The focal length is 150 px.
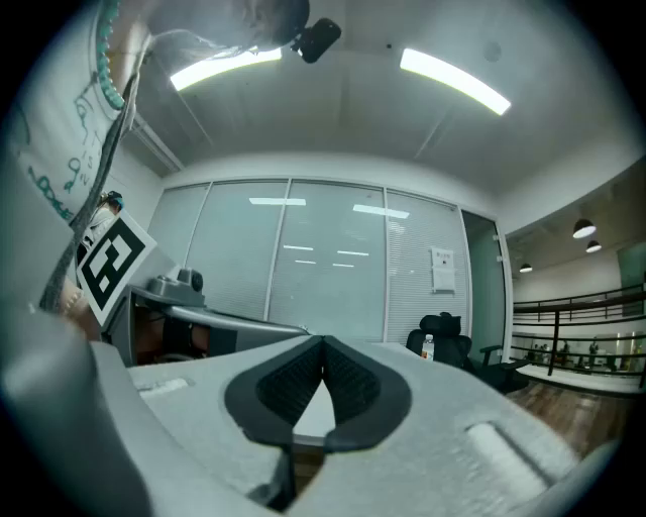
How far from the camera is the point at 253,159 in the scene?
5.739ft

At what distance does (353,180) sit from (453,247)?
1482mm

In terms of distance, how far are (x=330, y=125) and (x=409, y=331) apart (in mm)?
2901

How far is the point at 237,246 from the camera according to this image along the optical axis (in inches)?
58.26

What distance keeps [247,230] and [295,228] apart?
52.5cm

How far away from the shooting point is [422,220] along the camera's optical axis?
1608 millimetres

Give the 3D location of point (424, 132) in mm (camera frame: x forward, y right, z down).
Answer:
(1791, 1649, -2103)

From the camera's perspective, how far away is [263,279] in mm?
1411

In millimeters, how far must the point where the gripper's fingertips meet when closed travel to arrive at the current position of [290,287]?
1354

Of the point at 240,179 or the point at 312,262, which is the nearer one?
the point at 312,262

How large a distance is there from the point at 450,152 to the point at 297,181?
2601mm

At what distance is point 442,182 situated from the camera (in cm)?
173.6

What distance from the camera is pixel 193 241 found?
147.8 cm

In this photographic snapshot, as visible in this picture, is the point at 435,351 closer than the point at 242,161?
Yes

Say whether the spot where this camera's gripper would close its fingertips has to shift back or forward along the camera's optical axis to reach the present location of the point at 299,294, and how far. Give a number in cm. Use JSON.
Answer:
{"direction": "forward", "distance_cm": 128.9}

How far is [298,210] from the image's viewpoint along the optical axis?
1589mm

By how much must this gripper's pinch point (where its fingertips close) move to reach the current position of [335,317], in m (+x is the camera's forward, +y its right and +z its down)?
(1.247, 0.112, 0.477)

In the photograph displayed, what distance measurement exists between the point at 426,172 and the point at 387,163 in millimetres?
619

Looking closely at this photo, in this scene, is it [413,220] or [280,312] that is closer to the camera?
[280,312]

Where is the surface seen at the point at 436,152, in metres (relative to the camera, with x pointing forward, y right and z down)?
(1.813, 1.807, -1.731)

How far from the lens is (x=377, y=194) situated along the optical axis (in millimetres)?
1663

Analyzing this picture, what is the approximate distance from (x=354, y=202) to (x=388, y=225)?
0.450m

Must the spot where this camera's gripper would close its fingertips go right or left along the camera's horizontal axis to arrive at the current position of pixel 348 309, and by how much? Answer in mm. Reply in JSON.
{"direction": "right", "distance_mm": 235}

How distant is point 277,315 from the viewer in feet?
4.414

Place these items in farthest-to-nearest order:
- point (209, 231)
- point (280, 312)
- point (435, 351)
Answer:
point (209, 231)
point (280, 312)
point (435, 351)

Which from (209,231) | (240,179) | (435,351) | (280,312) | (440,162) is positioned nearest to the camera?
(435,351)

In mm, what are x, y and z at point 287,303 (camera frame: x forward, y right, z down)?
(1373, -348, 404)
